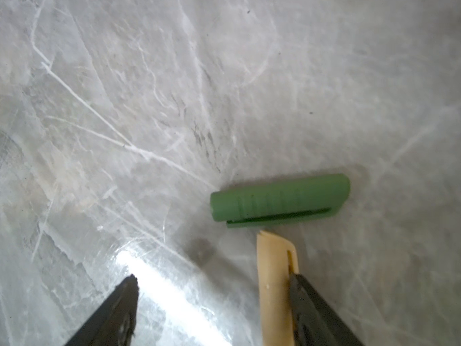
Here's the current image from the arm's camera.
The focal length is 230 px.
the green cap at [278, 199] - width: 1.9 cm.
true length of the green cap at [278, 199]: 5.8 cm.
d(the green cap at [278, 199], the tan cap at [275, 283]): 3.3 cm.
